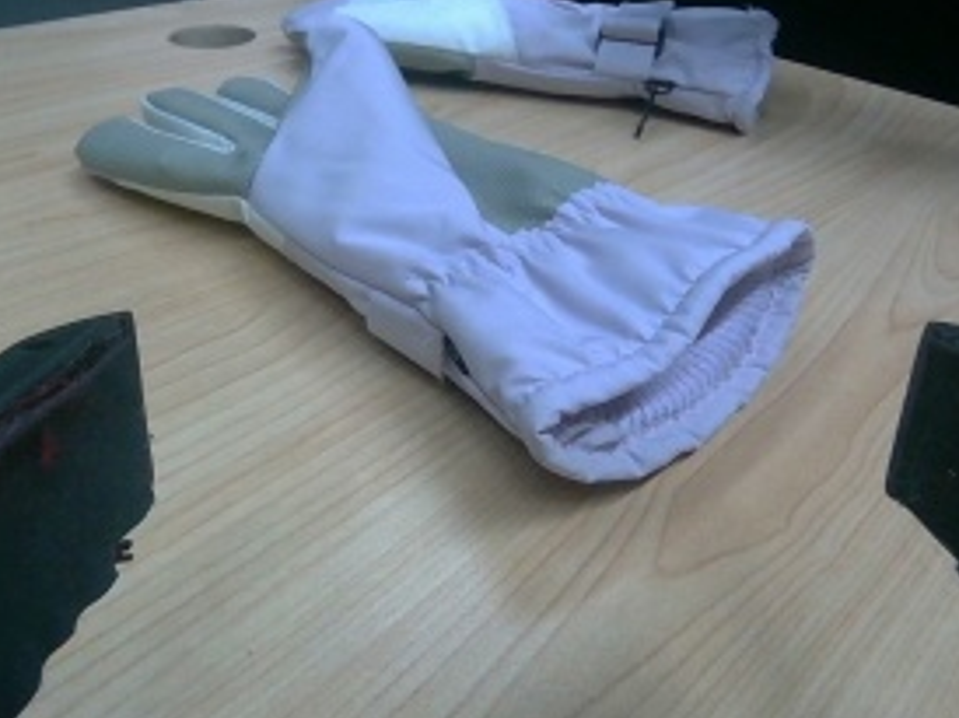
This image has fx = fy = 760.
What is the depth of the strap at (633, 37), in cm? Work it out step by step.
True span ≈ 2.9 cm
Edge pixels: (599, 27), (660, 45)
Span in pixels = √((660 - 599)² + (45 - 27)²) = 64 px
Depth = focal length × true span / span in pixels = 760 × 2.9 / 64 = 34.4 cm
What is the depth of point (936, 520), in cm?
8.3
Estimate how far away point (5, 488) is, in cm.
6.3
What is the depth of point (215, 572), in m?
0.150
